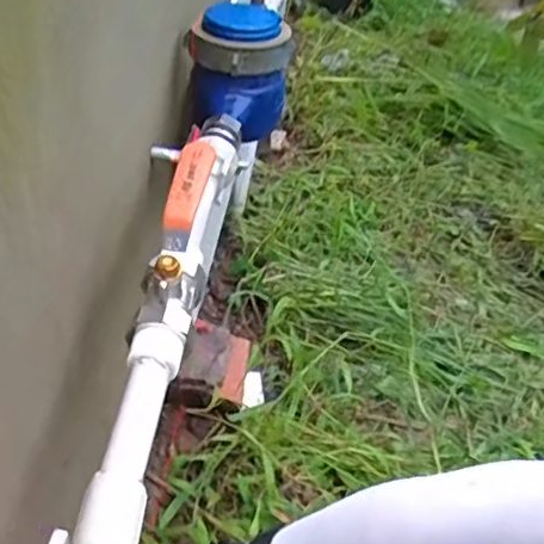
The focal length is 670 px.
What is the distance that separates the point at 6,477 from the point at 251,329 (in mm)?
606

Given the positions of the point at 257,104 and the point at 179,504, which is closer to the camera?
the point at 257,104

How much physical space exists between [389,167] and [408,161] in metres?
0.036

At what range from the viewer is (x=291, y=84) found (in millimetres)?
1309

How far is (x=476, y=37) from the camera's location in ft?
5.423

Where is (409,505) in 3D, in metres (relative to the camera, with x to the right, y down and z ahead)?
(0.078, 0.132, 0.386)

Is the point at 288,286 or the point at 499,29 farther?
the point at 499,29

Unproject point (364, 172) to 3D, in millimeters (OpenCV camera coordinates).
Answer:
(161, -173, 1172)

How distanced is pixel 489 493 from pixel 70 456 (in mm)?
247

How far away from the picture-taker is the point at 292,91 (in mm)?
1301

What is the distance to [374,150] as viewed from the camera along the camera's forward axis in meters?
1.203

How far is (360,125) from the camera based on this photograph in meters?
1.222

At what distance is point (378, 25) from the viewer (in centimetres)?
150.6

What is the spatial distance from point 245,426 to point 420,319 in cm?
34.5

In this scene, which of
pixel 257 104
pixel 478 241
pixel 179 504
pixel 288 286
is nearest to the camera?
pixel 257 104

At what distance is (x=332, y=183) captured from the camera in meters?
1.142

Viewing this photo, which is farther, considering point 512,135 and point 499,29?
point 499,29

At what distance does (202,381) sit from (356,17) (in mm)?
1058

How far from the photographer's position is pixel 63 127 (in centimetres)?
32.6

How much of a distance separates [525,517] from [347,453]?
46.6 cm

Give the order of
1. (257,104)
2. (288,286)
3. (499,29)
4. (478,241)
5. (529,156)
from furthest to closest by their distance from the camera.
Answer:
(499,29) → (529,156) → (478,241) → (288,286) → (257,104)

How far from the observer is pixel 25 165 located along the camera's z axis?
0.290 meters

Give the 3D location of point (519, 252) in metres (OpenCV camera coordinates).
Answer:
(0.412, -0.033, 1.135)
